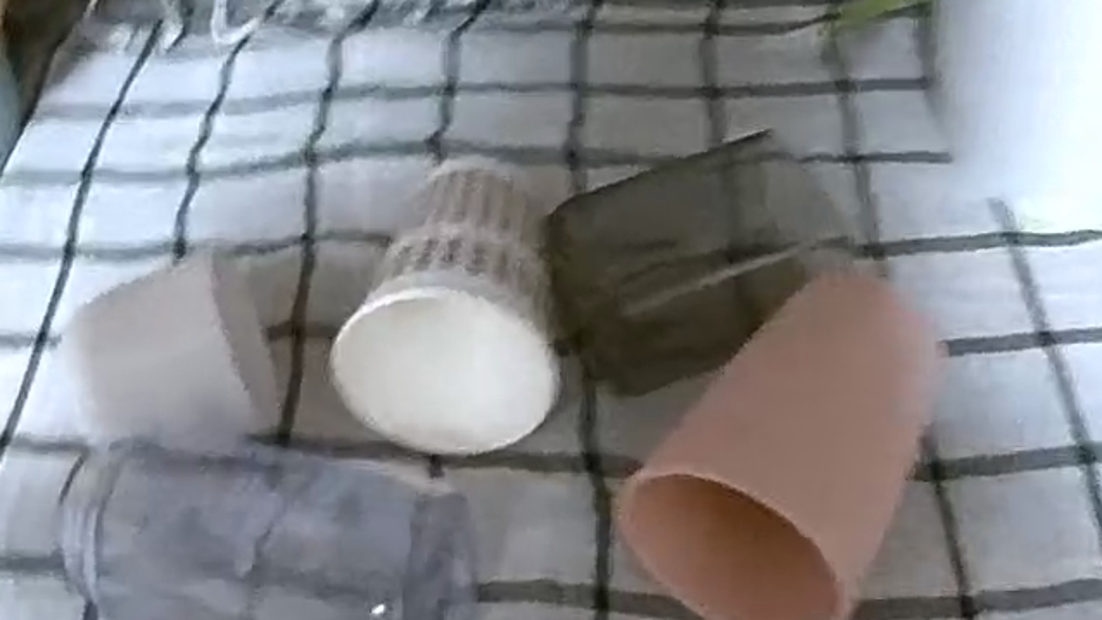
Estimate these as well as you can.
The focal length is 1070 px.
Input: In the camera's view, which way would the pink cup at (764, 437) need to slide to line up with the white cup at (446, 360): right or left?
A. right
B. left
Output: B
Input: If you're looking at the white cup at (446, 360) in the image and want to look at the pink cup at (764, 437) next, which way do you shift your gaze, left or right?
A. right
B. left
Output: A
